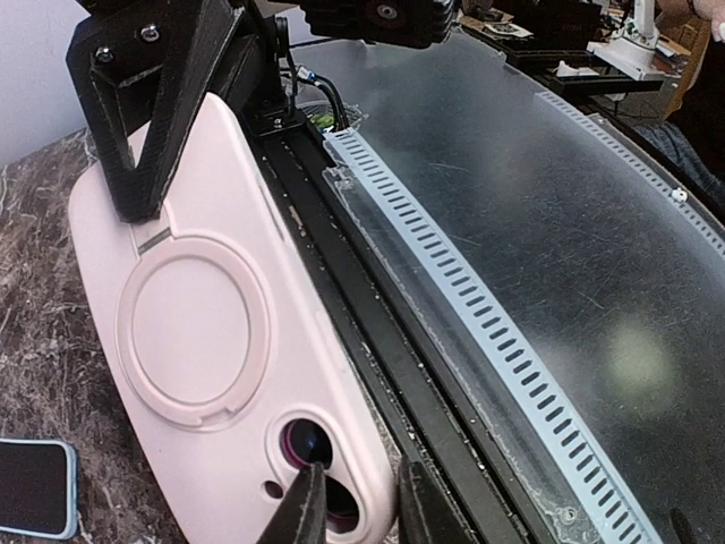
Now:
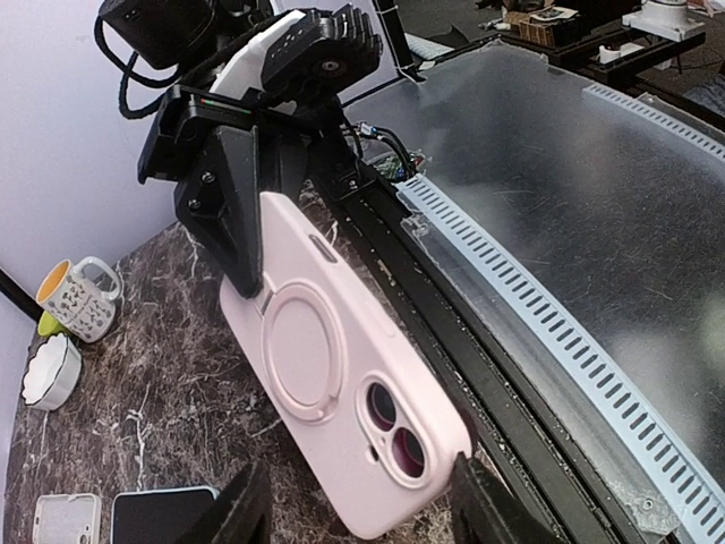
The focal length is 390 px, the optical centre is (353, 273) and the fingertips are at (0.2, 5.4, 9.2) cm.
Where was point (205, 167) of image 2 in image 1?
[156, 17]
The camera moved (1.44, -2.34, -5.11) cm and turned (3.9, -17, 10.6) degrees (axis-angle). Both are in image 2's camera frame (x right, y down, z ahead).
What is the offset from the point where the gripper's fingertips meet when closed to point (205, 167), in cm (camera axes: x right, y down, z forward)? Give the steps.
Match in image 1: (156, 17)
Lens distortion: too large to triangulate
Estimated depth ≈ 17.9 cm
Right of the camera ≈ -7.3 cm
Down from the camera ≈ -5.3 cm
From the fingertips = (right, down, depth) - fingertips = (-7.3, -5.3, 17.9) - (0.2, 5.4, 9.2) = (-7.5, -10.7, 8.7) cm
Between the fingers? no
